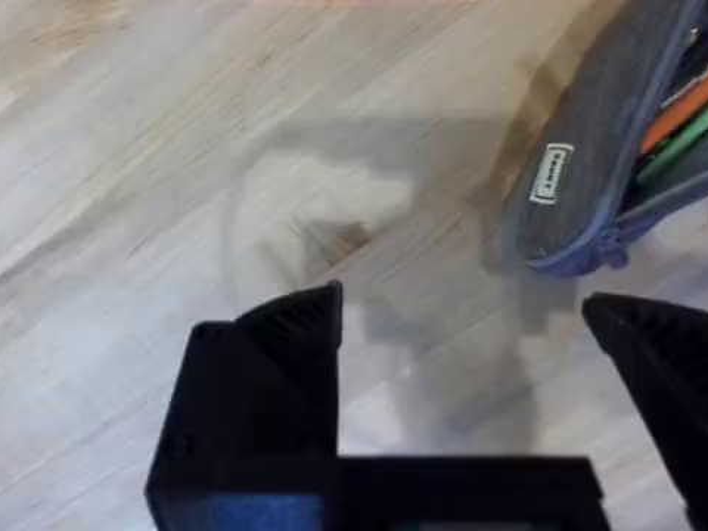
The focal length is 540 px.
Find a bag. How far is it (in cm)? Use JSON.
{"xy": [599, 140], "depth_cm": 31.0}
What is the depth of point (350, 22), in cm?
36.8
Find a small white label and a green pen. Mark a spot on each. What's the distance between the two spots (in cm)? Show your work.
Small white label: pixel (553, 171), depth ≈ 33.3 cm
Green pen: pixel (705, 124), depth ≈ 33.5 cm
Offset across the image ≈ 10.1 cm
Depth offset = 33.5 − 33.3 = 0.2 cm
Distance = √(offset across the image² + depth offset²) = √(10.1² + 0.2²) = 10.1 cm
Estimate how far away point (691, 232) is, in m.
0.37
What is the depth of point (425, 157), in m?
0.38
